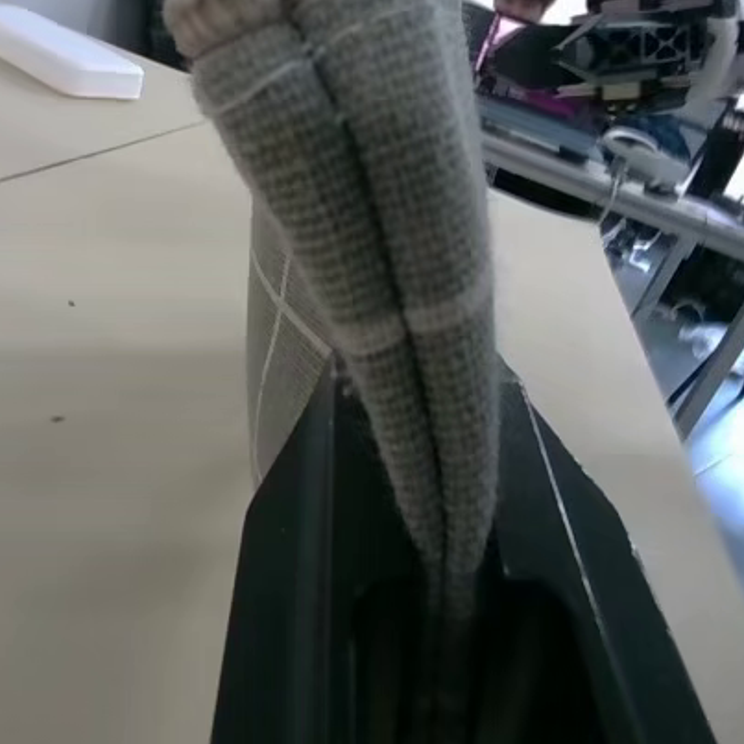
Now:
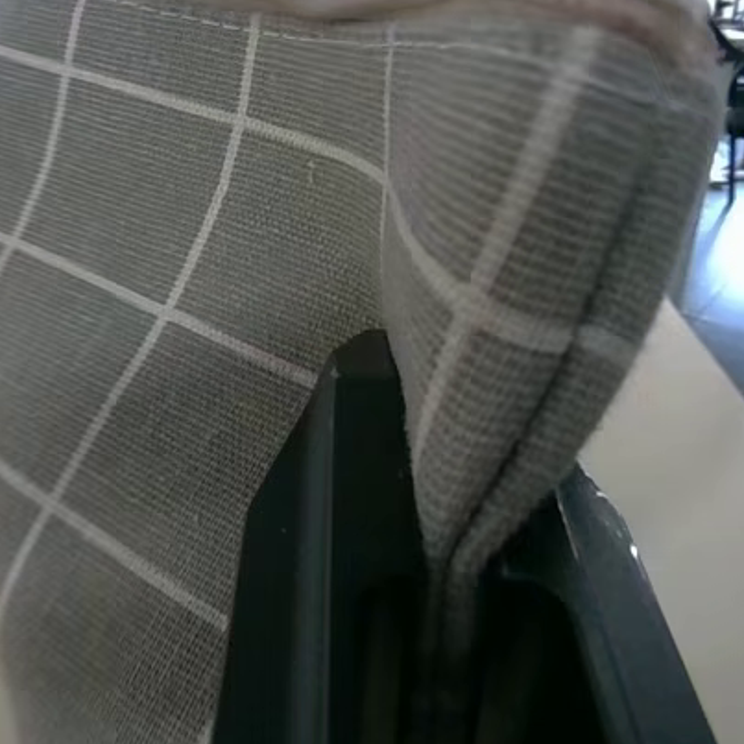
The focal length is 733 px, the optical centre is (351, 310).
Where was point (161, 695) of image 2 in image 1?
hidden
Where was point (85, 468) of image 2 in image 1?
hidden
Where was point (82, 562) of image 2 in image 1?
hidden
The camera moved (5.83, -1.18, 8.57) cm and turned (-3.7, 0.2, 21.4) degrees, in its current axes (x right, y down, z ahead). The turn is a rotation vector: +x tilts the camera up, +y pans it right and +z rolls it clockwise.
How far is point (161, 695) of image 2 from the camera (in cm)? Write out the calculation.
In image 1: hidden, so can't triangulate
Estimated depth ≈ 8.7 cm
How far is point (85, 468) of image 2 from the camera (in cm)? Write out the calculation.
In image 1: hidden, so can't triangulate
Estimated depth ≈ 10.6 cm
